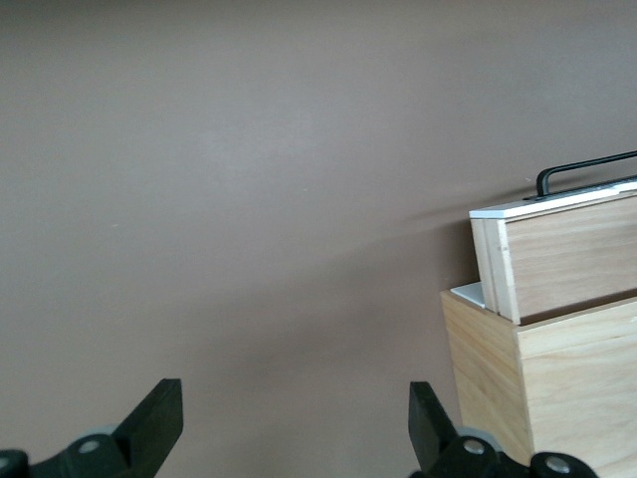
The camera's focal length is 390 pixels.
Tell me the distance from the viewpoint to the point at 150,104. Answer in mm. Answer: 531
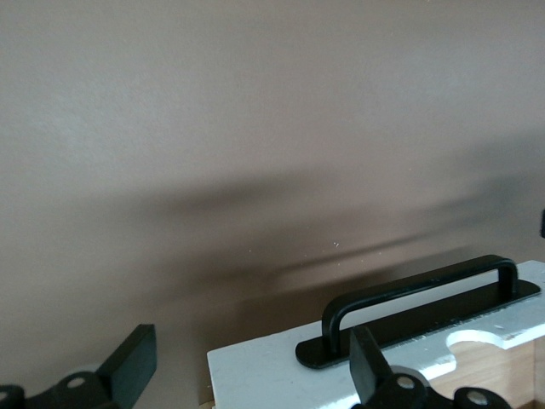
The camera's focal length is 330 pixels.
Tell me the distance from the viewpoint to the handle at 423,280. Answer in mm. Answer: 240
